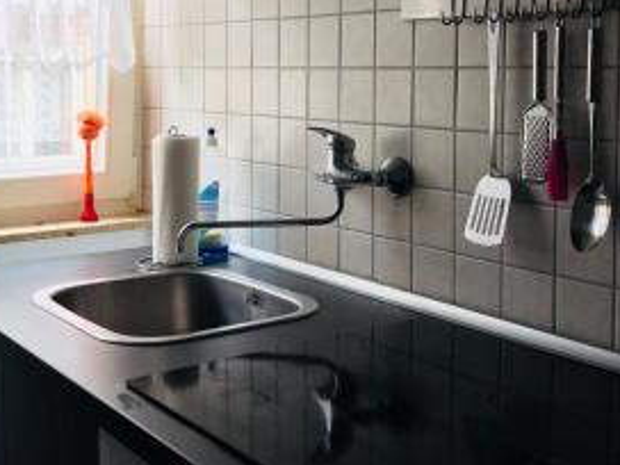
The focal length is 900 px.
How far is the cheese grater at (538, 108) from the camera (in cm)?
130.4
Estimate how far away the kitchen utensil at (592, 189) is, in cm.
124.4
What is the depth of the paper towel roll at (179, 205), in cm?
184.4
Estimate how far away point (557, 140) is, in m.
1.27
